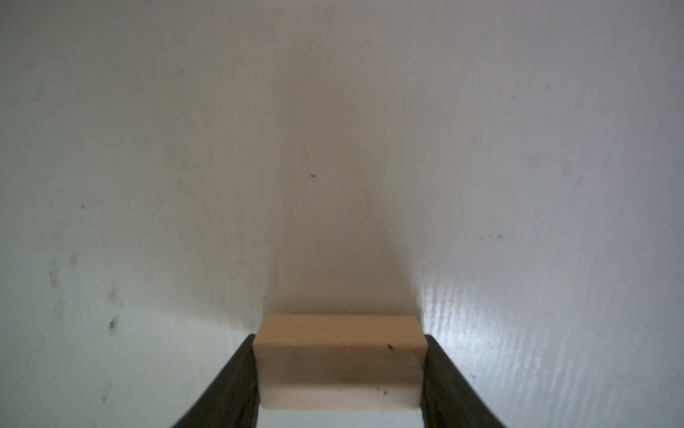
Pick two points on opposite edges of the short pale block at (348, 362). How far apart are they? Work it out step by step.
Real span ≈ 5.6 cm
Opposite edges: (256, 361), (424, 363)
Span in the image = √((424 − 256)² + (363 − 361)²) = 168 px
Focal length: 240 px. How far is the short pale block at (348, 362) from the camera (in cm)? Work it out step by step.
Depth = focal length × real span / span in the image = 240 × 5.6 / 168 = 8.0 cm
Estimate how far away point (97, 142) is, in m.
0.08
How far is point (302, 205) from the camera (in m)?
0.09
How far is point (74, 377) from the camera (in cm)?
11.1
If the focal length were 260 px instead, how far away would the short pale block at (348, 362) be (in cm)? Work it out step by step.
Depth = focal length × real span / span in the image = 260 × 5.6 / 168 = 8.7 cm
